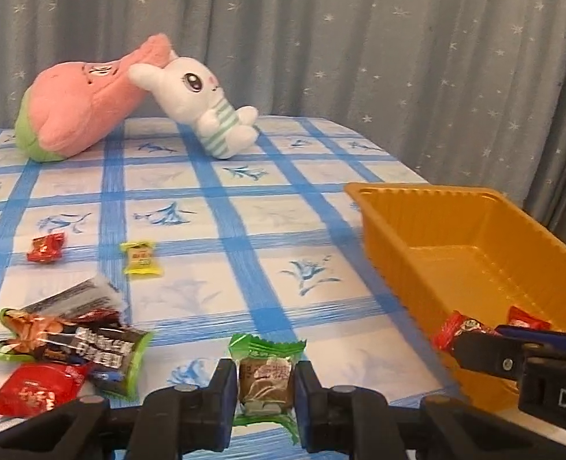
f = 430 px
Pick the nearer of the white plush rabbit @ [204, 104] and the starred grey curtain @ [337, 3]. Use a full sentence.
Comparing the white plush rabbit @ [204, 104] with the starred grey curtain @ [337, 3], the nearer to the camera is the white plush rabbit.

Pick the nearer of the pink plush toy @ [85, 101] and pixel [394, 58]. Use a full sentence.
Comparing the pink plush toy @ [85, 101] with pixel [394, 58], the nearer to the camera is the pink plush toy @ [85, 101].

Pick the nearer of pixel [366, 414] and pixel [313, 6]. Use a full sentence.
Comparing pixel [366, 414] with pixel [313, 6], the nearer to the camera is pixel [366, 414].

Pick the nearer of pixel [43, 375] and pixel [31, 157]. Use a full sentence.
Comparing pixel [43, 375] with pixel [31, 157], the nearer to the camera is pixel [43, 375].

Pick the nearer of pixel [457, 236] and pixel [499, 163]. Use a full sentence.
Comparing pixel [457, 236] with pixel [499, 163], the nearer to the camera is pixel [457, 236].

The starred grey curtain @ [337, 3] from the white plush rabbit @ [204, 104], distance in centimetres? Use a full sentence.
The direct distance between the starred grey curtain @ [337, 3] and the white plush rabbit @ [204, 104] works out to 46.7 centimeters.

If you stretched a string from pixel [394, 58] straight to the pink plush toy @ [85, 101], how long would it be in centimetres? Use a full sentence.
The Euclidean distance from pixel [394, 58] to the pink plush toy @ [85, 101] measures 67.2 centimeters.

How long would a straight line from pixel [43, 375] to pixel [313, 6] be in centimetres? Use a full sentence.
The segment joining pixel [43, 375] and pixel [313, 6] has a length of 83.3 centimeters.

